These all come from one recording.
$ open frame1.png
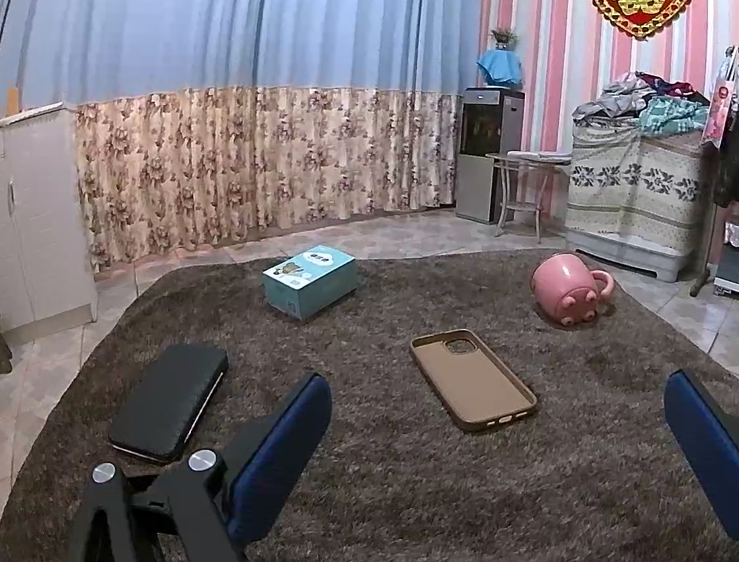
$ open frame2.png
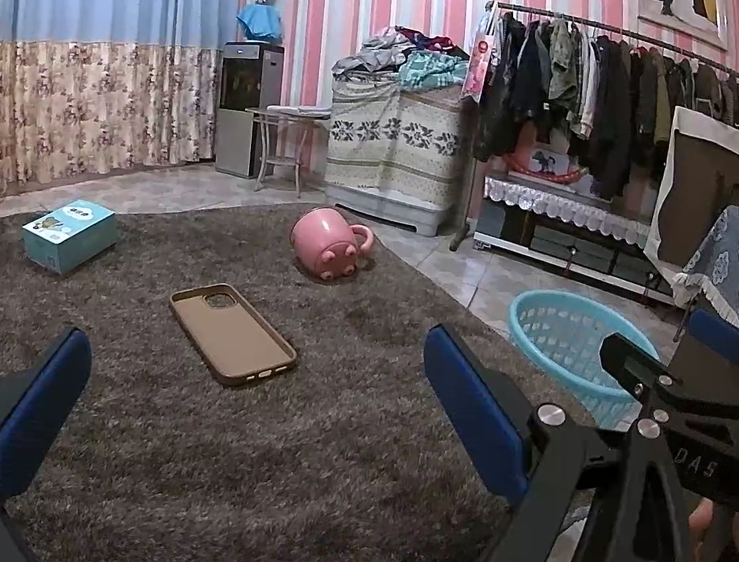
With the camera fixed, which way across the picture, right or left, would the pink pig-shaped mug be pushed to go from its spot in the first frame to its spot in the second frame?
left

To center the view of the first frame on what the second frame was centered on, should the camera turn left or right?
right

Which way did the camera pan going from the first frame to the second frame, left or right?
right

